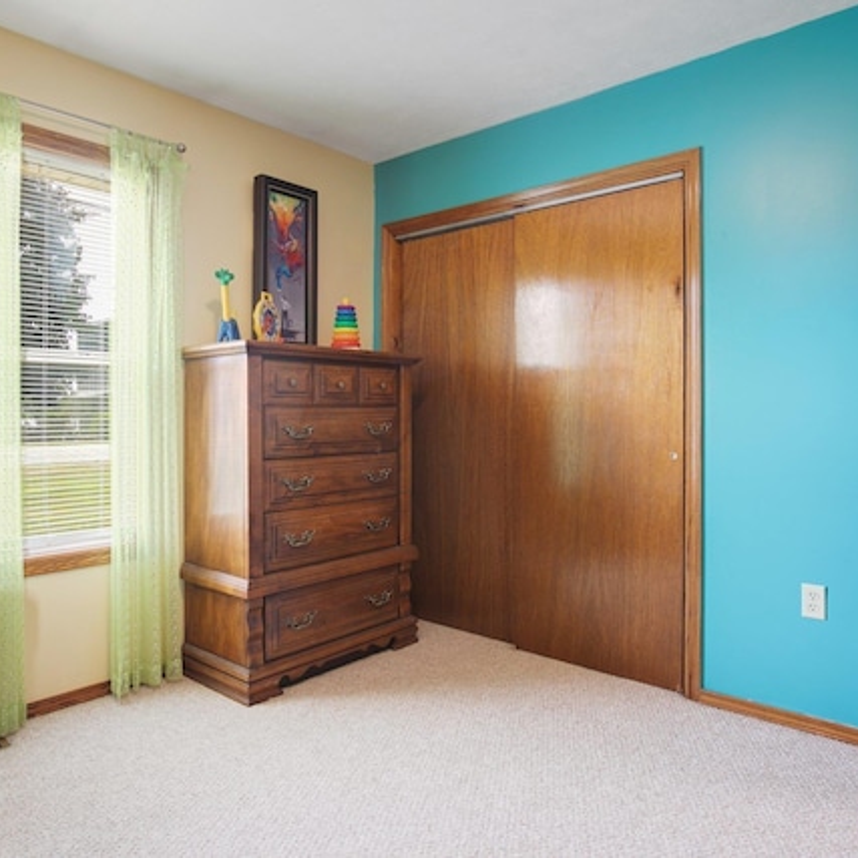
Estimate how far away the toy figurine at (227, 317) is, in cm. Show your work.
Edge pixels: (226, 268), (228, 342)
Real size ≈ 31.2 cm
Apparent size = √((228 − 226)² + (342 − 268)²) = 74 px
Focal length ≈ 690 px
Depth = focal length × real size / apparent size = 690 × 31.2 / 74 = 290.9 cm
